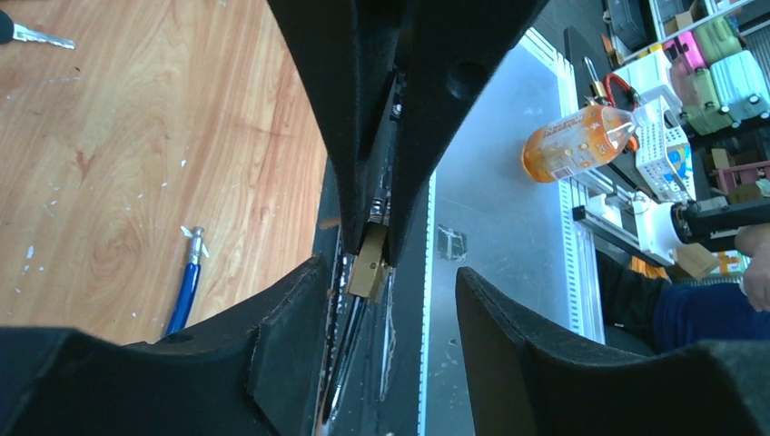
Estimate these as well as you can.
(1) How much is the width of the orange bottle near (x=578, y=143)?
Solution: about 9.4 centimetres
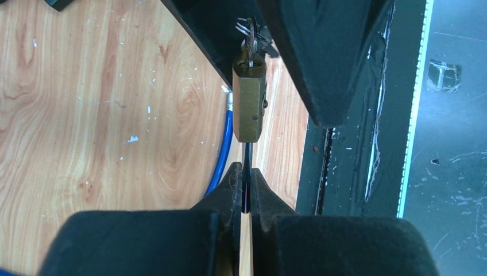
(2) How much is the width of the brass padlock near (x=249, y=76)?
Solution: about 1.1 centimetres
